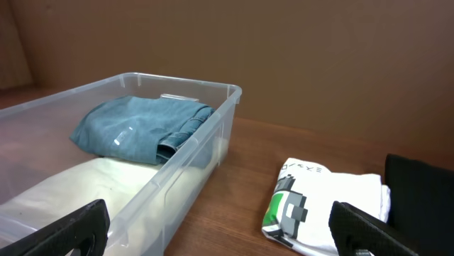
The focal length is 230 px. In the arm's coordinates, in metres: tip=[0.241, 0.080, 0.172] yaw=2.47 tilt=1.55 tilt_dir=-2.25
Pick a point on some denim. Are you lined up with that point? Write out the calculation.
Denim: at (136, 129)
Going straight down, the gripper lands: below the picture
Offset right in the picture ~ -0.142 m
Offset up in the picture ~ 0.270 m
Picture right, in the arm's axes = (cos(yaw), sin(yaw)) = (cos(2.47), sin(2.47)) = (-0.783, 0.622)
Picture up, in the arm's axes = (-sin(yaw), cos(yaw)) = (-0.622, -0.783)
Move = offset right * picture right + offset up * picture up = -0.142 * (-0.783, 0.622) + 0.270 * (-0.622, -0.783) = (-0.057, -0.300) m
Target = tip + move = (0.241, 0.080) + (-0.057, -0.300) = (0.184, -0.220) m
Distance to move = sqrt((-0.057)**2 + (-0.300)**2) = 0.305 m
Lined up (within 0.02 m)? 0.305 >= 0.02, so no
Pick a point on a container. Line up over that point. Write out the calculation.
Container: at (40, 153)
Going straight down, the gripper lands: below the picture
Offset right in the picture ~ -0.283 m
Offset up in the picture ~ 0.232 m
Picture right, in the arm's axes = (cos(yaw), sin(yaw)) = (cos(2.47), sin(2.47)) = (-0.783, 0.622)
Picture up, in the arm's axes = (-sin(yaw), cos(yaw)) = (-0.622, -0.783)
Move = offset right * picture right + offset up * picture up = -0.283 * (-0.783, 0.622) + 0.232 * (-0.622, -0.783) = (0.077, -0.358) m
Target = tip + move = (0.241, 0.080) + (0.077, -0.358) = (0.318, -0.278) m
Distance to move = sqrt(0.077**2 + (-0.358)**2) = 0.366 m
Already lined up (within 0.02 m)? 0.366 >= 0.02, so no
